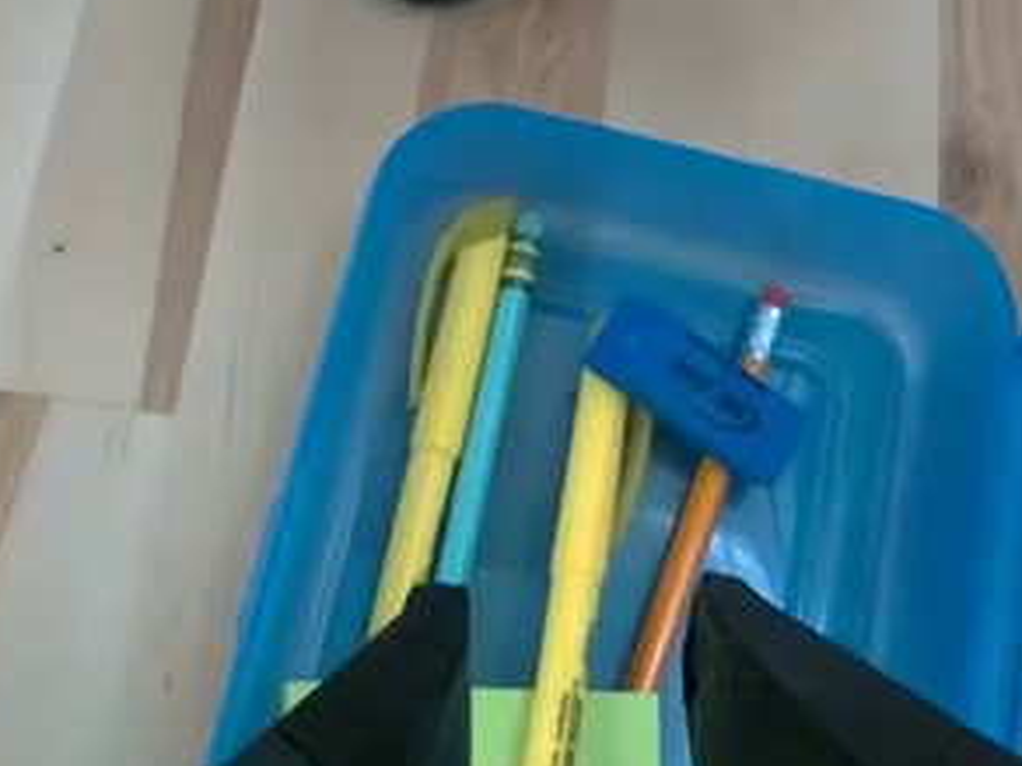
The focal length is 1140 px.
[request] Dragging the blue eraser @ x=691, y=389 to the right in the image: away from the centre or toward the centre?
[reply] Away from the centre.
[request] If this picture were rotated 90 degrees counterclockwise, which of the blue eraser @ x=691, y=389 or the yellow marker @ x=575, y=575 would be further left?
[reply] The blue eraser.
